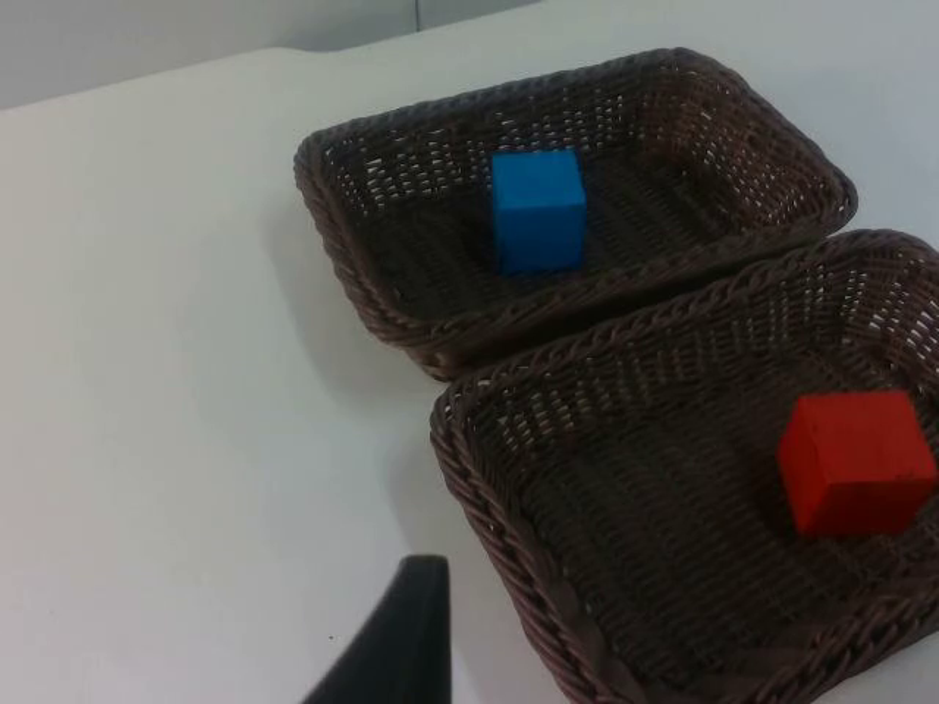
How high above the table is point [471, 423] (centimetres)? 5.3
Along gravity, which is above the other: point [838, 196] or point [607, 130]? point [838, 196]
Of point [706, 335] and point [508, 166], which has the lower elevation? point [706, 335]
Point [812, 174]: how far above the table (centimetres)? 6.2
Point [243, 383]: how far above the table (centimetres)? 0.0
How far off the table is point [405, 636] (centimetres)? 29.8
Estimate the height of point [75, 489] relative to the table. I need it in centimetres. 0.0
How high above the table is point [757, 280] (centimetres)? 6.1
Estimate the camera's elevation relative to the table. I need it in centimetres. 39.0
